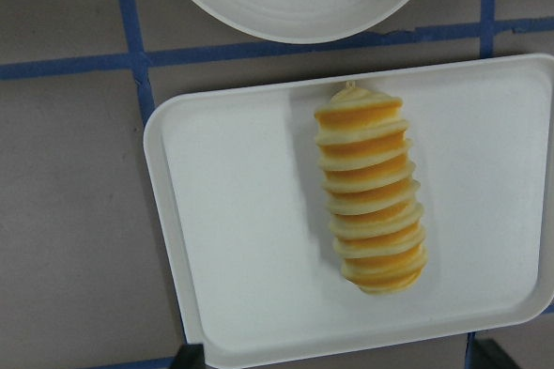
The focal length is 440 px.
the tray at column 264, row 294 sideways distance from gripper: Left by 0.043 m
forward end effector travel left to the tray at column 264, row 294: 0.186 m
